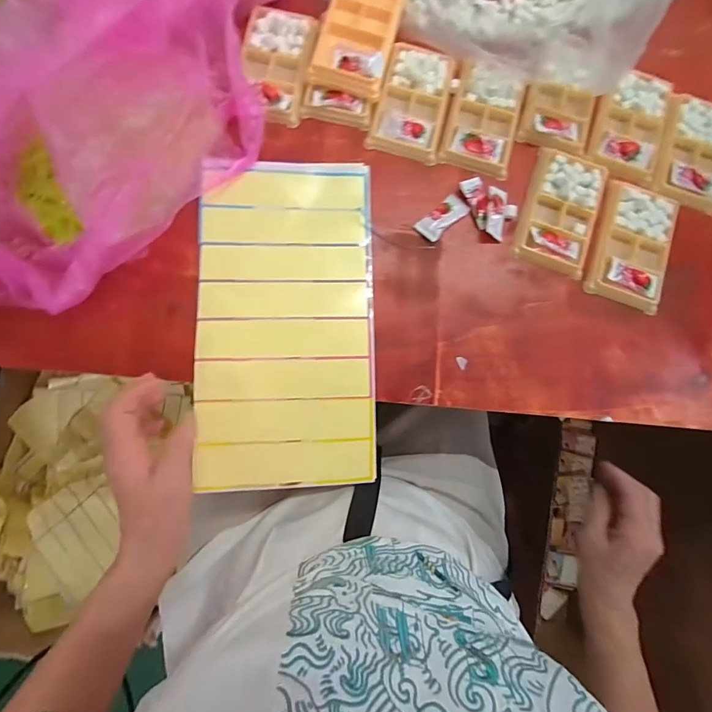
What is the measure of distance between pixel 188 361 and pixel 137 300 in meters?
0.085

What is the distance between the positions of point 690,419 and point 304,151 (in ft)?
1.634

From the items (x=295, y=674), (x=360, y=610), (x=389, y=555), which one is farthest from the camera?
(x=389, y=555)

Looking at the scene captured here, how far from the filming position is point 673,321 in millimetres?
423

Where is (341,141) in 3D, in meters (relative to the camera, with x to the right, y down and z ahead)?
(-0.016, -0.242, 0.435)

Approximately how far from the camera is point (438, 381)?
404mm

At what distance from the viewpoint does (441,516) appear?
1.362ft

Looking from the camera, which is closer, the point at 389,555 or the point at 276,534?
the point at 389,555

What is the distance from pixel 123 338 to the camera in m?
0.396

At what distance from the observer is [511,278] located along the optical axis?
41.9 centimetres

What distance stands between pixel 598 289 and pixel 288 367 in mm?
339

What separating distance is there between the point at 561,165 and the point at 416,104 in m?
0.177

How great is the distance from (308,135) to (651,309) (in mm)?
420

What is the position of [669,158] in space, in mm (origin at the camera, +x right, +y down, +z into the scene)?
(357, -225, 436)

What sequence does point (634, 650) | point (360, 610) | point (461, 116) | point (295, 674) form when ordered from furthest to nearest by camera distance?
1. point (461, 116)
2. point (634, 650)
3. point (360, 610)
4. point (295, 674)

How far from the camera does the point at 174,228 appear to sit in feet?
1.338

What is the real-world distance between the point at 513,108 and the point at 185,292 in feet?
1.362

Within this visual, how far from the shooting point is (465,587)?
1.049 ft

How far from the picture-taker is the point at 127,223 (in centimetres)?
35.8

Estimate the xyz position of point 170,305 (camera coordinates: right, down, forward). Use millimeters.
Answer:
(-188, -52, 402)

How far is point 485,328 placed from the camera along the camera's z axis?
0.411 meters

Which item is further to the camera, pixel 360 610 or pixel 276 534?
pixel 276 534

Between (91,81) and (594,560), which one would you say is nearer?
(91,81)
